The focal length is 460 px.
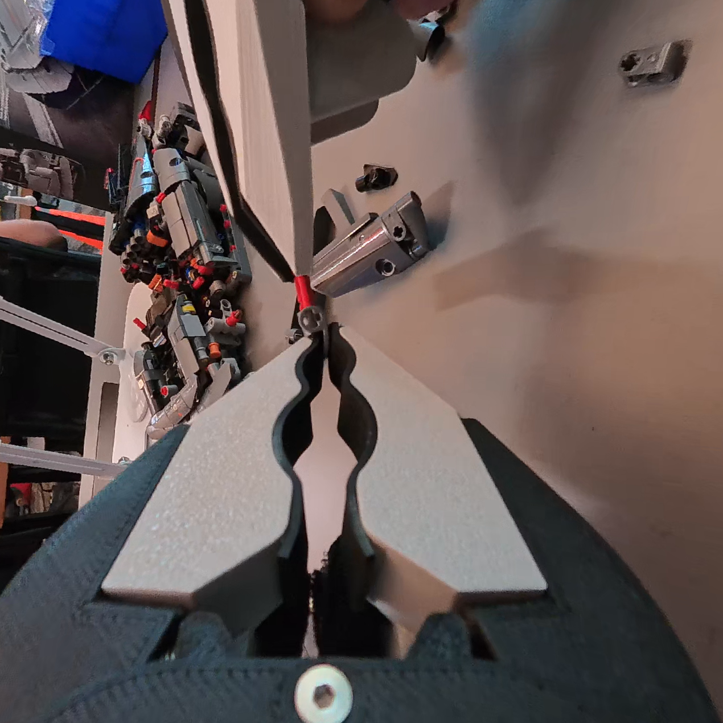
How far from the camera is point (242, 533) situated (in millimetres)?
69

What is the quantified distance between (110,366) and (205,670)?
58.2cm

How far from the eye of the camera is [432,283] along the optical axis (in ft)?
0.673

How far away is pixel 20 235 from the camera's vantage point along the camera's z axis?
1.137 metres

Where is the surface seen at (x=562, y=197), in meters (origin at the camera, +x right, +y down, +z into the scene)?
(0.069, -0.056, 0.169)

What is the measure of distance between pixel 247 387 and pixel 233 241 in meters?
0.253

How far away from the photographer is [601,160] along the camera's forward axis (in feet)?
0.528

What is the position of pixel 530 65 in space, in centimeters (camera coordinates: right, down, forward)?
(6.2, -11.1, 18.4)

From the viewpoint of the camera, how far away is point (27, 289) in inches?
40.67

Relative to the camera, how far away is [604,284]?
15.5 centimetres

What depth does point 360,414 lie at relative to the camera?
0.099m

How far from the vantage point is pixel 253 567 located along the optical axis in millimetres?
65

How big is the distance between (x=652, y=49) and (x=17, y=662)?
20.5 centimetres

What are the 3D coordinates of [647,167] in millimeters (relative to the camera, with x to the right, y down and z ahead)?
(87, -59, 151)

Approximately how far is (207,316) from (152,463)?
23.8 centimetres

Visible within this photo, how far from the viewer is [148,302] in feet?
1.488

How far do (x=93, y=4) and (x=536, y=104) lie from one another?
1.606 feet

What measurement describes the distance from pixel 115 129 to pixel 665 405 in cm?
63.5
